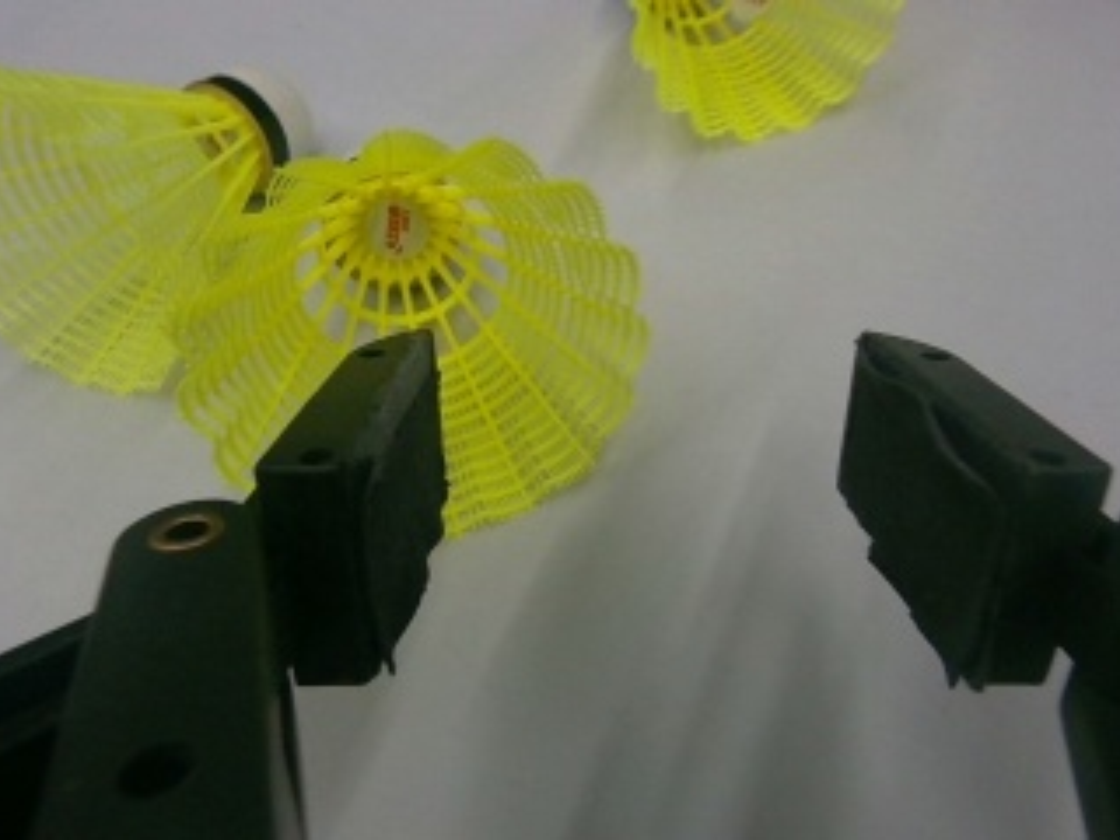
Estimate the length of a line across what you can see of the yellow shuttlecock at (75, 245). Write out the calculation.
Real size ≈ 6.1 cm
Edge pixels: (69, 377), (83, 77)
Apparent size = √((83 - 69)² + (377 - 77)²) = 300 px
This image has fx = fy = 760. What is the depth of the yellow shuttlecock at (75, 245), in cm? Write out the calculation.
Depth = focal length × real size / apparent size = 760 × 6.1 / 300 = 15.5 cm
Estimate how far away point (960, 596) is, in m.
0.077
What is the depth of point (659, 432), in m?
0.138
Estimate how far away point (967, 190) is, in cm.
16.5
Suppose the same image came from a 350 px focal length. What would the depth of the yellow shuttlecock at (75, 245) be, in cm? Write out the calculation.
Depth = focal length × real size / apparent size = 350 × 6.1 / 300 = 7.1 cm
